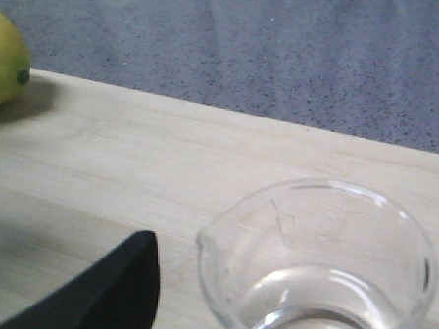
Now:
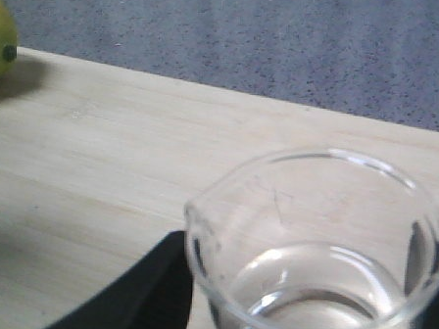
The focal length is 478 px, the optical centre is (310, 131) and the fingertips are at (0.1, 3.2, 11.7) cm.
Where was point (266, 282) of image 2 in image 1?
[269, 301]
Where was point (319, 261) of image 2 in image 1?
[319, 282]
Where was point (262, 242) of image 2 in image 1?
[266, 261]
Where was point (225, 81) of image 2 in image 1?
[229, 101]
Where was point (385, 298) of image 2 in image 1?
[380, 317]
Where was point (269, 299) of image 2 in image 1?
[272, 317]
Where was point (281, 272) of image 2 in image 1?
[283, 291]
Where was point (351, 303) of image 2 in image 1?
[348, 321]
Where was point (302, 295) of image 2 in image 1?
[302, 313]
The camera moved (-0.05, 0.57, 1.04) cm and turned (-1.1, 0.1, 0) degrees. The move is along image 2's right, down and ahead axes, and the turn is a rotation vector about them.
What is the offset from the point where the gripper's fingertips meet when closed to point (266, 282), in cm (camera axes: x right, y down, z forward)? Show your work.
Match in image 1: (269, 301)
Lens distortion: small
Without the rotation = (269, 301) rotated by (1.1, -0.1, 0) degrees = (268, 291)
Parallax in y = 291 − 282 = 9 px, too small to triangulate
Depth ≈ 12.3 cm
Right of the camera = (x − centre x) × depth ÷ focal length = (266 − 310) × 12.3 ÷ 478 = -1.1 cm
Down from the camera = (y − centre y) × depth ÷ focal length = (282 − 131) × 12.3 ÷ 478 = 3.9 cm
From the fingertips = (right, down, depth) − fingertips = (-1.1, 3.9, 12.3) − (0.1, 3.2, 11.7) = (-1.2, 0.7, 0.6) cm
Between the fingers? yes
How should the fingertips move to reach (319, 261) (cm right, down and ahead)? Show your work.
Match in image 1: (319, 282)
Lens distortion: small
Without the rotation = (319, 282) rotated by (1.1, -0.1, 0) degrees = (318, 272)
Parallax in y = 272 − 261 = 11 px
Pixels from centre = 272 − 131 = 141 px
Depth = (focal length × move down − pixels from centre × move ahead) ÷ parallax = (478 × 0.57 − 141 × 1.04) ÷ 11 = (272.46 − 146.64) ÷ 11 = 125.82 ÷ 11 = 11.4 cm
Right of the camera = (x − centre x) × depth ÷ focal length = (319 − 310) × 11.4 ÷ 478 = 0.2 cm
Down from the camera = (y − centre y) × depth ÷ focal length = (261 − 131) × 11.4 ÷ 478 = 3.1 cm
From the fingertips = (right, down, depth) − fingertips = (0.2, 3.1, 11.4) − (0.1, 3.2, 11.7) = (0.1, -0.1, -0.3) cm
Between the fingers? yes
